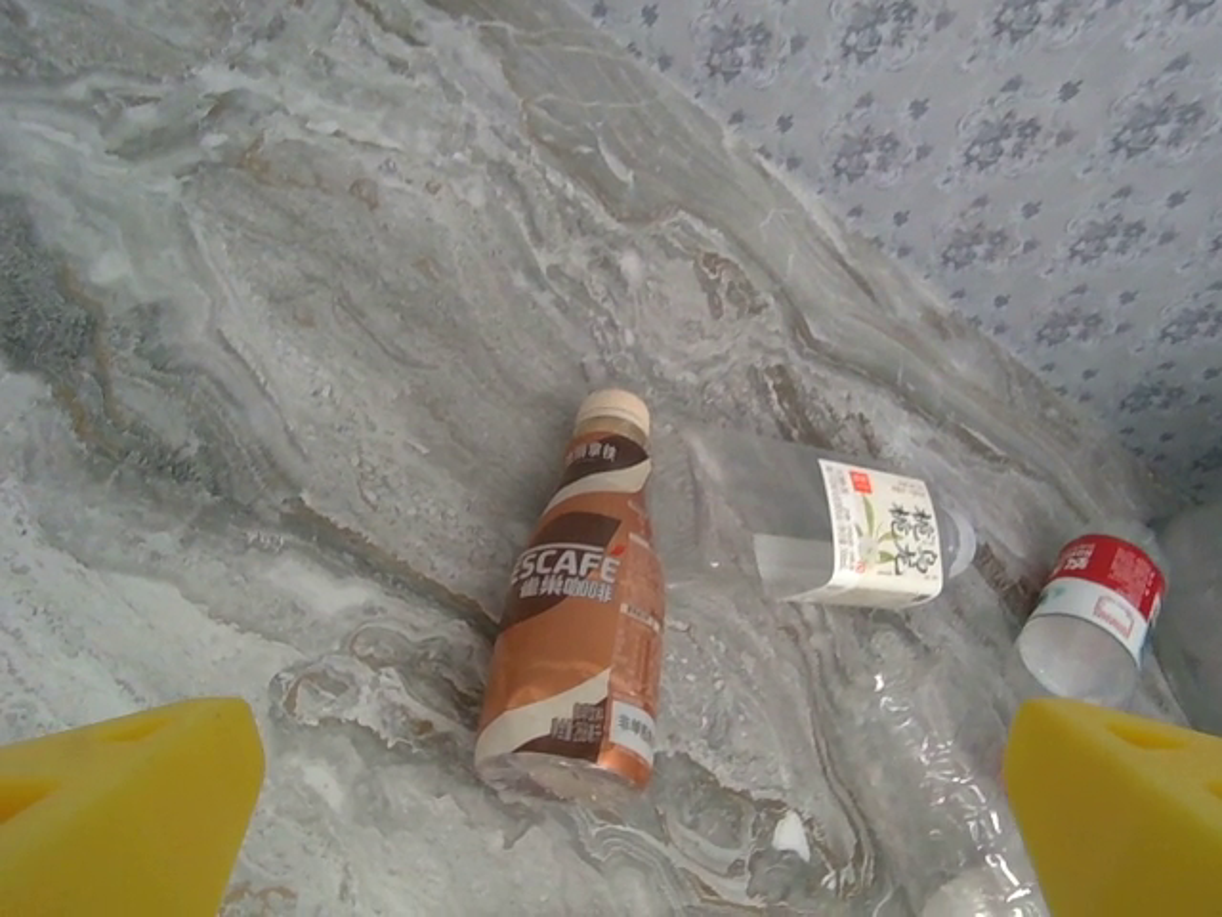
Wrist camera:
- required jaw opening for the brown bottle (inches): 2.1
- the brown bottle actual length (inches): 6.4
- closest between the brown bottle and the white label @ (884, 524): brown bottle
